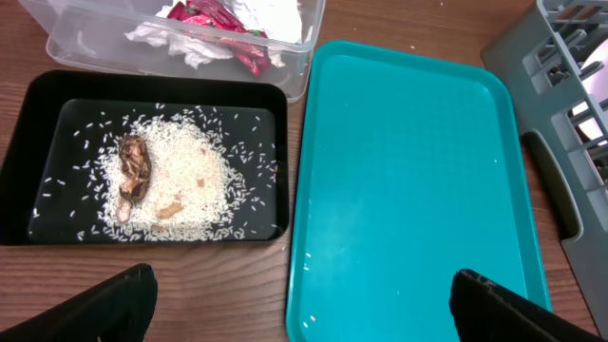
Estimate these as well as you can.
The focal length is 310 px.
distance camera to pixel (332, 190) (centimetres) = 37.2
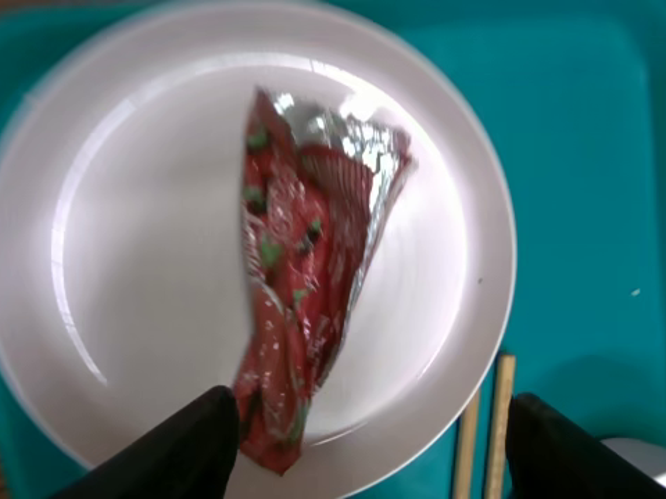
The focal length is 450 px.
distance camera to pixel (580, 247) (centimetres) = 20.2
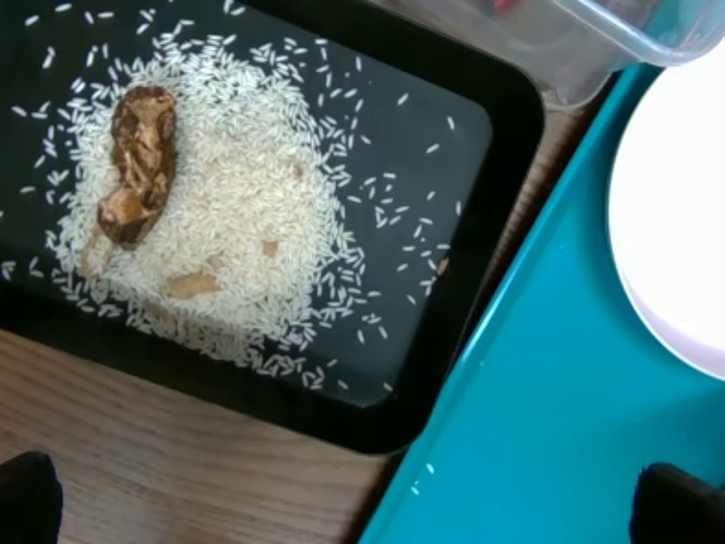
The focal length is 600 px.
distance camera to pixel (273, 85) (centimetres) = 28.8
